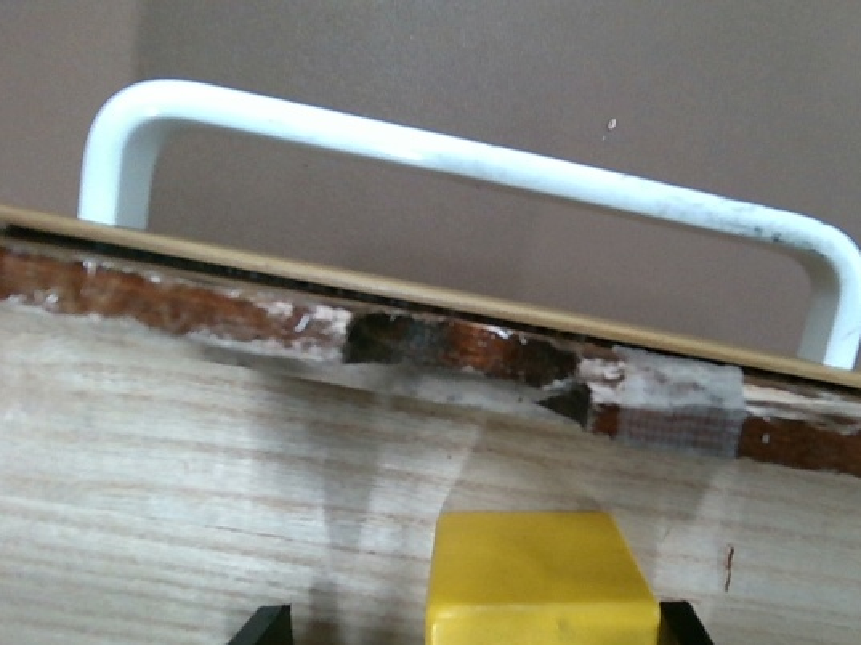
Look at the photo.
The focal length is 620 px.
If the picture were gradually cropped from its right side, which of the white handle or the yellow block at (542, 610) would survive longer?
The white handle.
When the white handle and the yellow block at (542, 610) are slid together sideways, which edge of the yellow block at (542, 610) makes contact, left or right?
Left.
